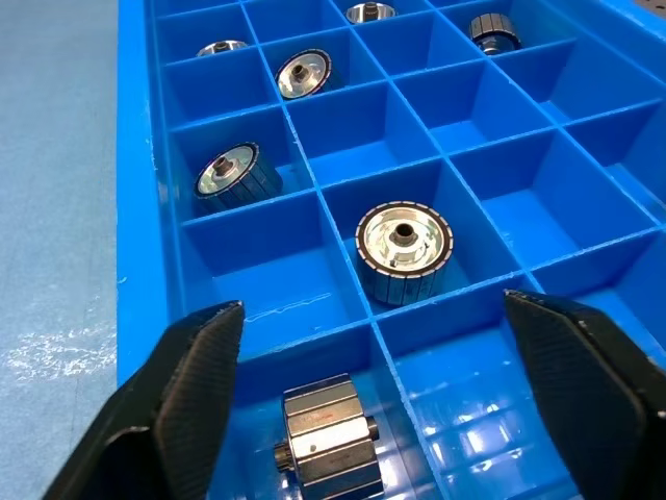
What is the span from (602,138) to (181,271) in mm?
182

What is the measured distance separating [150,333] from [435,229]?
0.331ft

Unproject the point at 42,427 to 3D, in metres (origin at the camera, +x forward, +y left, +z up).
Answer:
(0.145, 0.105, -0.063)

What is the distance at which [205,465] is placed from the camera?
0.074 metres

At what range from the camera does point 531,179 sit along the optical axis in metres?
0.186

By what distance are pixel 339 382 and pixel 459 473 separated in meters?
0.049

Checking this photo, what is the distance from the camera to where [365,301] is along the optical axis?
0.125 metres

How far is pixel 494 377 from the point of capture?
0.142 metres

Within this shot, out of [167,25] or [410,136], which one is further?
[167,25]

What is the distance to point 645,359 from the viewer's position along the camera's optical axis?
0.067 m

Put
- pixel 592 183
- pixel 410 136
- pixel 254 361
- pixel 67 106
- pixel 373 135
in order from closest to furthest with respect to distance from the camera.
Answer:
pixel 254 361 < pixel 592 183 < pixel 410 136 < pixel 373 135 < pixel 67 106

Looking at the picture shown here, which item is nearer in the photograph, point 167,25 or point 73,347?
point 73,347

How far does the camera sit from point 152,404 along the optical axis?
2.47 inches

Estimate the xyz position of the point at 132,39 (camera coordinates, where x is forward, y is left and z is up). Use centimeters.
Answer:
(18.0, 9.0, 9.5)

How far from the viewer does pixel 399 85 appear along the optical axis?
197mm

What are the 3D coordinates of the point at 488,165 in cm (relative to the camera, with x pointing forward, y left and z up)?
(17.1, -6.5, 3.6)

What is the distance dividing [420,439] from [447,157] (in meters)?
0.103

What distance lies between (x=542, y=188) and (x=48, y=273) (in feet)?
0.748

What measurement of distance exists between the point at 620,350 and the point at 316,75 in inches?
7.33

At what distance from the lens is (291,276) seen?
0.559 ft

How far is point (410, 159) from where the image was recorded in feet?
0.622

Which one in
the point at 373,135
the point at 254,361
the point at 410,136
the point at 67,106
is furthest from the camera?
the point at 67,106

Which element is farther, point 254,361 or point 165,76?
point 165,76
